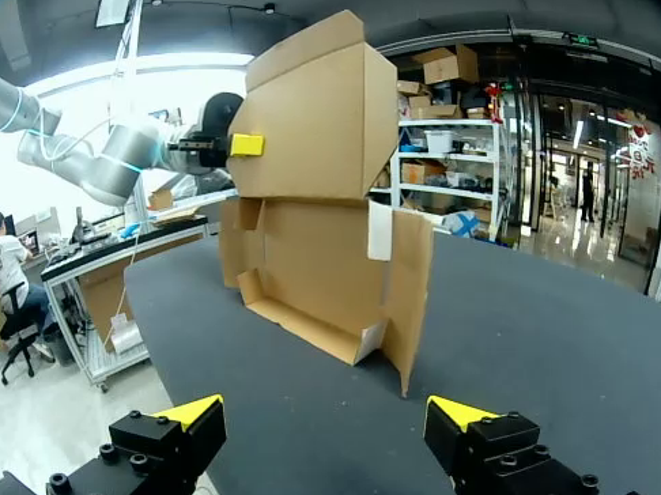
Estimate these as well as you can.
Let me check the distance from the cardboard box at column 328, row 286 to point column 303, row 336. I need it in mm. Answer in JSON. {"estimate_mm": 61}
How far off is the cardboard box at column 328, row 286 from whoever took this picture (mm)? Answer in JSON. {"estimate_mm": 311}
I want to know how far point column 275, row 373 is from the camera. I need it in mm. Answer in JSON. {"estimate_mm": 244}
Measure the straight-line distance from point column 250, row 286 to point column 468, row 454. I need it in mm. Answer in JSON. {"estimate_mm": 358}
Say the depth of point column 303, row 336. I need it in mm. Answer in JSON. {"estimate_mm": 300}
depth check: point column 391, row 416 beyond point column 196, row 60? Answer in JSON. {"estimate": false}
